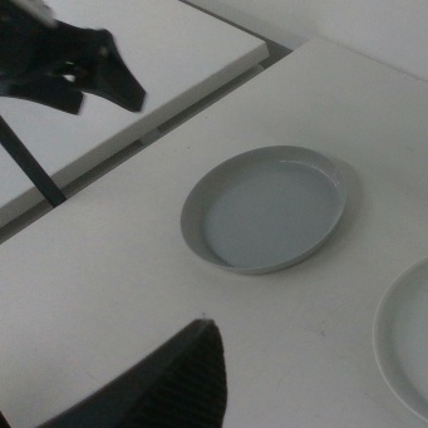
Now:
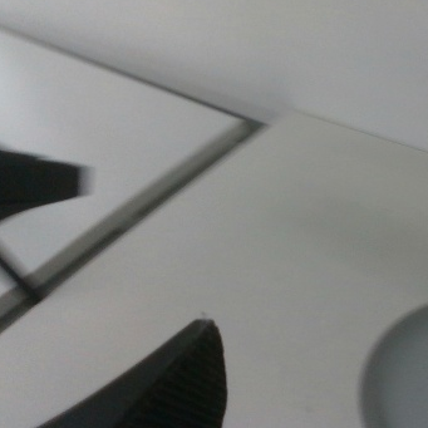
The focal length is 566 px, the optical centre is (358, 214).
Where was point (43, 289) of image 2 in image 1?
[59, 193]
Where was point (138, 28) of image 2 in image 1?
out of view
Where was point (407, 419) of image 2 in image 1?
[412, 353]
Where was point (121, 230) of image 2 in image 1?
[139, 143]
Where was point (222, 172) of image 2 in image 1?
[245, 95]
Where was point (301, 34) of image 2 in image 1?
out of view
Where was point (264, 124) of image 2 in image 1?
[286, 48]
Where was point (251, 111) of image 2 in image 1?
[276, 33]
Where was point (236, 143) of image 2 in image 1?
[258, 65]
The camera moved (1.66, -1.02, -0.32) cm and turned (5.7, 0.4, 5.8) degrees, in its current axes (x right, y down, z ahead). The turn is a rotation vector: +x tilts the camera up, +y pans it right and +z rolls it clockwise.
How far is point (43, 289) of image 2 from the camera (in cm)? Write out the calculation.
In image 1: (59, 193)
Lens distortion: small
Without the rotation = (59, 193) rotated by (-5.7, -0.4, -5.8) degrees = (55, 280)
Parallax in x = 55 − 43 = 12 px
Pixels from centre = 55 − 358 = -303 px
Depth = (focal length × move right − pixels from centre × move ahead) ÷ parallax = (566 × 1.66 − (-303) × (-0.32)) ÷ 12 = (939.56 − 96.96) ÷ 12 = 842.6 ÷ 12 = 70.2 cm
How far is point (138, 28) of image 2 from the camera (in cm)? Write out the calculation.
In image 1: out of view, so can't triangulate
Depth ≈ 104.6 cm
